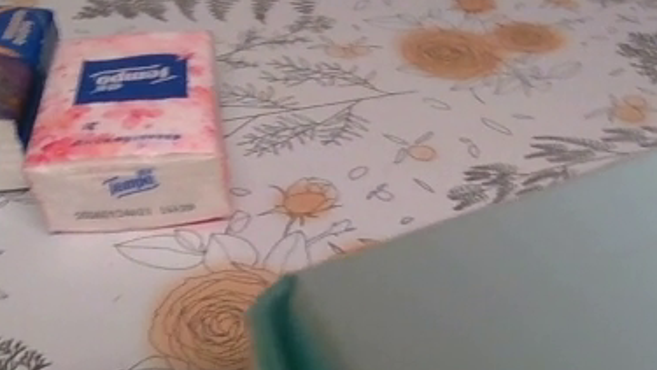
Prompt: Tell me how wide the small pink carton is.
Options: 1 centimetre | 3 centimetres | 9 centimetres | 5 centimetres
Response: 5 centimetres

